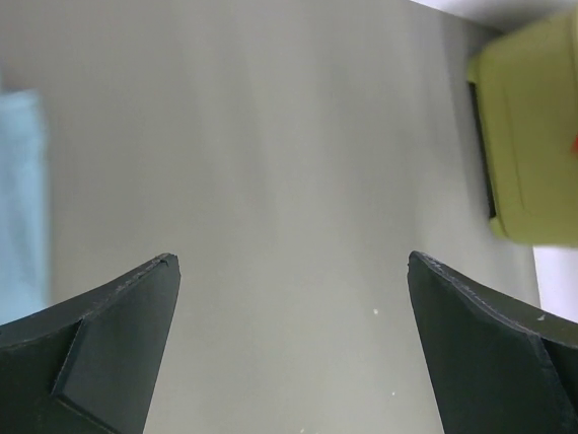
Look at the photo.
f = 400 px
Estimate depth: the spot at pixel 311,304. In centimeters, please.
40.8 centimeters
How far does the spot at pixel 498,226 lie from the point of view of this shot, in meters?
0.676 meters
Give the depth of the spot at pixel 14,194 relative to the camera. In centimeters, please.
22.9 centimeters
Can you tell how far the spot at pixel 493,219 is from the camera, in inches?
26.8 inches
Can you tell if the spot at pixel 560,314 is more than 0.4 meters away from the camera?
yes
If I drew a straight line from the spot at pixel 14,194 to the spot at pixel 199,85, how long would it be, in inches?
6.7 inches
